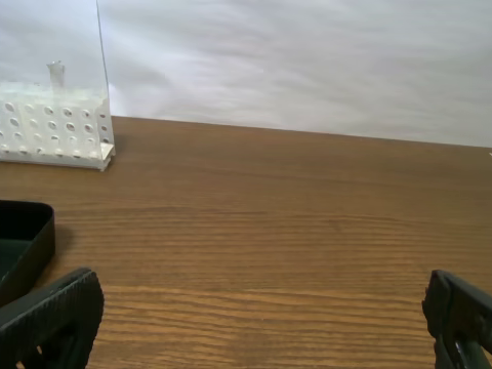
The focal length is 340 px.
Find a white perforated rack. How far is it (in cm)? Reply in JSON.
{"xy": [23, 123], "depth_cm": 41.0}
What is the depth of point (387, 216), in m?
0.44
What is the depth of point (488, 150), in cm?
67.4
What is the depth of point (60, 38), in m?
0.53
